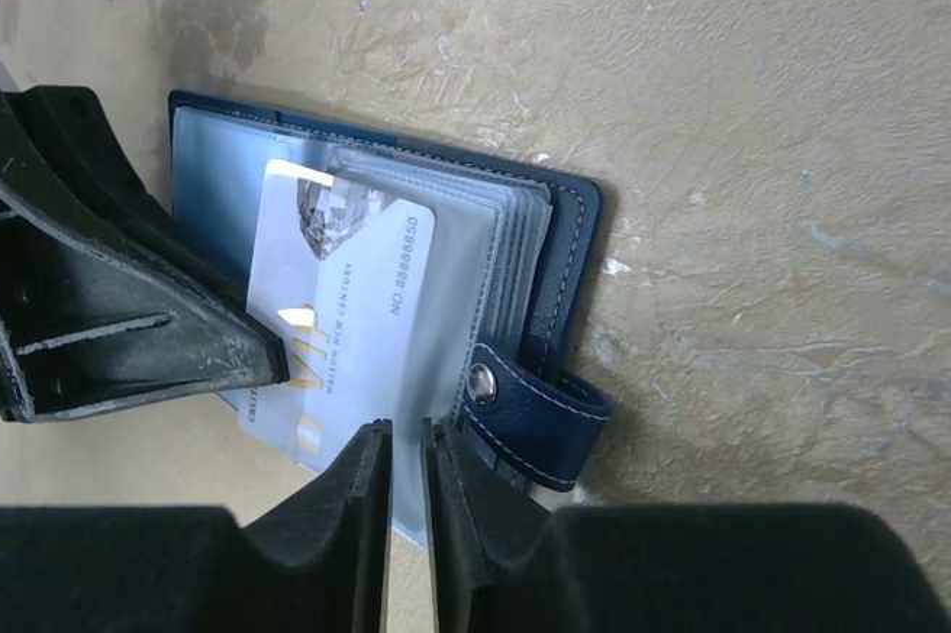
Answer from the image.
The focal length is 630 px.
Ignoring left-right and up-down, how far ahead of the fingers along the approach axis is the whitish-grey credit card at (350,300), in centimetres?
2.7
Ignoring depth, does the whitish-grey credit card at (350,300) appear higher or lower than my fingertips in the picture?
higher
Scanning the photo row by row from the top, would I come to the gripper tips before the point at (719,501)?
yes
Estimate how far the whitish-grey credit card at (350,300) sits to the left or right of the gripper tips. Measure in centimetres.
1.5 left
